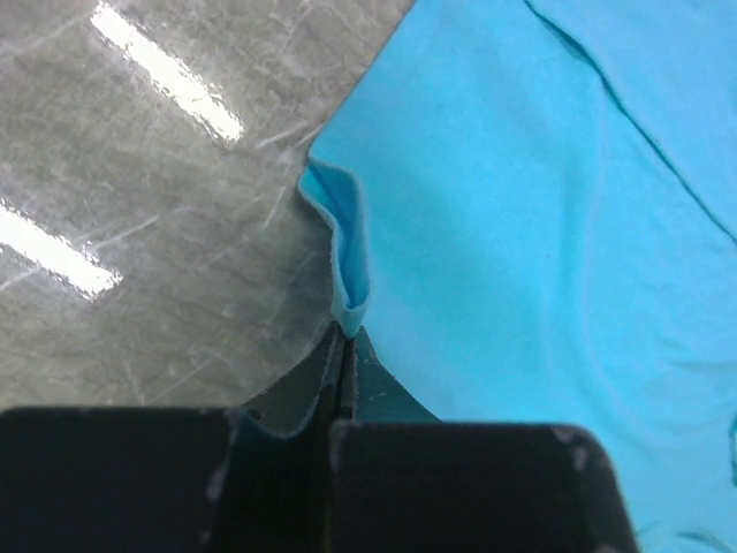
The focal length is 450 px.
Looking at this photo, is the spot at (x=579, y=290) or the spot at (x=378, y=207) farther from where the picture was taken?
Answer: spot at (x=579, y=290)
Has the spot at (x=518, y=335) got more than 400 mm of space between it and the camera? True or false?
Answer: false
Estimate the camera's range to the spot at (x=593, y=65). Give it in millimetres. Leave out the unit.
Answer: 239
